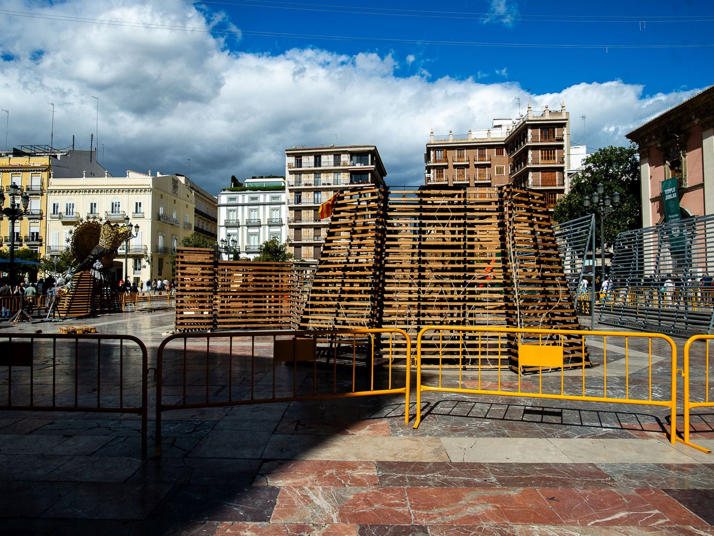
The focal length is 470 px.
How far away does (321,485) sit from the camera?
11.8 ft

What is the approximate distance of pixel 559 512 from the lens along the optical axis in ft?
10.4

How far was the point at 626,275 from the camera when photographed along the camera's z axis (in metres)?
15.8

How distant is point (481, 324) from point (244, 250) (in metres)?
62.6

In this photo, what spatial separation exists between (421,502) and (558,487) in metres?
1.09

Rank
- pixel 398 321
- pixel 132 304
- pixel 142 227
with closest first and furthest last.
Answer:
pixel 398 321 → pixel 132 304 → pixel 142 227

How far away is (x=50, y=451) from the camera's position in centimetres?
427

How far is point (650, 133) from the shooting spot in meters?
32.7

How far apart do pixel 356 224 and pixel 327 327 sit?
6.43ft

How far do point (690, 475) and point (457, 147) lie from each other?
212ft

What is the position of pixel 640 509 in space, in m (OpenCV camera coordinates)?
(1.93, 1.64, 3.24)

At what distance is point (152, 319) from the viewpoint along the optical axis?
1893cm

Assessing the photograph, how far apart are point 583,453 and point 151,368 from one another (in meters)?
6.68

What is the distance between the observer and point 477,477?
148 inches

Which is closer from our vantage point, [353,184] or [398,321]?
[398,321]

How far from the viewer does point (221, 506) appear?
10.6 ft

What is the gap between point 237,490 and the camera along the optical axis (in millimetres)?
3501

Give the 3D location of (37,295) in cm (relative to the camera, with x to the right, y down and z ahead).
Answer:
(-1461, 126, 2126)

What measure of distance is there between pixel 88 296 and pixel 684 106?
34048mm

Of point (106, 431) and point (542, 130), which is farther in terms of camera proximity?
point (542, 130)

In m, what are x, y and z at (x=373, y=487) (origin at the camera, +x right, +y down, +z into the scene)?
(0.12, 1.66, 3.58)

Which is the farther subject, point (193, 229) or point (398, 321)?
point (193, 229)

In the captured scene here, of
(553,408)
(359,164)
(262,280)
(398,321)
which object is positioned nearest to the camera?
(553,408)
